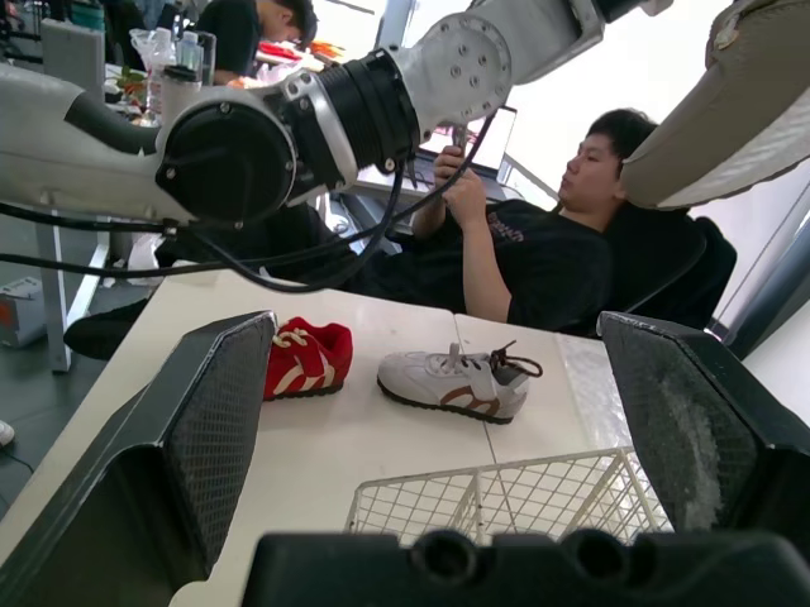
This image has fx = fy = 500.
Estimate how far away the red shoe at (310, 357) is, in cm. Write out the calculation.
Real span ≈ 7.2 cm
Edges: (304, 396), (315, 327)
Span in pixels = sqrt((315 - 304)^2 + (396 - 327)^2) = 70 px
Depth = focal length * real span / span in pixels = 500 * 7.2 / 70 = 51.4 cm
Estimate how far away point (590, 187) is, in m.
1.000
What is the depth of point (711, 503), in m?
0.066
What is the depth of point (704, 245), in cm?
93.1
